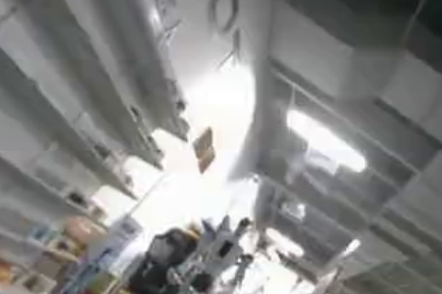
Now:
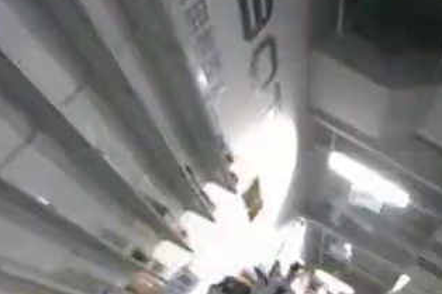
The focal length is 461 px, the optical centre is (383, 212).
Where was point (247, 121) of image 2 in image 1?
[202, 67]
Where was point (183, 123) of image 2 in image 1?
[132, 62]
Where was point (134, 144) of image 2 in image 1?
[75, 79]
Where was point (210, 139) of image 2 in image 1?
[160, 82]
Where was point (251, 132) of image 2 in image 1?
[206, 79]
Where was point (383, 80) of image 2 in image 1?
[348, 40]
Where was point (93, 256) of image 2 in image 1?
[25, 196]
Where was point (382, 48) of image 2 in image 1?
[349, 6]
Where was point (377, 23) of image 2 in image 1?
out of view
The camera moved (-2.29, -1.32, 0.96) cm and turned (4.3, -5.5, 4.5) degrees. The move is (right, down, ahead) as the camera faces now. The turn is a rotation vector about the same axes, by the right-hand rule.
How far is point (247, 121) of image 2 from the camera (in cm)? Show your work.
Same point in image 1: (202, 67)
Lens distortion: small
Without the rotation = (202, 67) rotated by (-4.3, 5.5, -4.5) degrees = (245, 120)
Shift in x = 245 - 247 = -2 px, too small to triangulate
Depth by eye ≈ 448.8 cm
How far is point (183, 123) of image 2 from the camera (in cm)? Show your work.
Same point in image 1: (132, 62)
Lens distortion: small
Without the rotation = (132, 62) rotated by (-4.3, 5.5, -4.5) degrees = (182, 122)
Shift in x = 182 - 183 = -1 px, too small to triangulate
Depth by eye ≈ 325.4 cm
